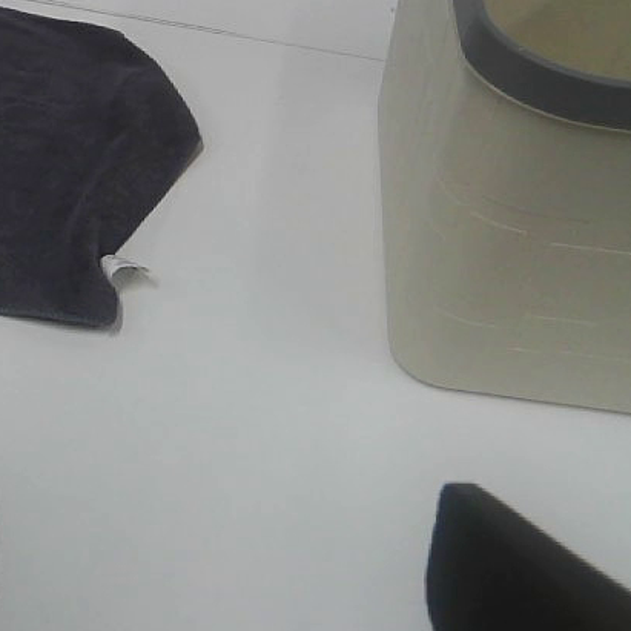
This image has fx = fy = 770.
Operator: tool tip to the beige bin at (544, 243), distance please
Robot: About 28.5 cm
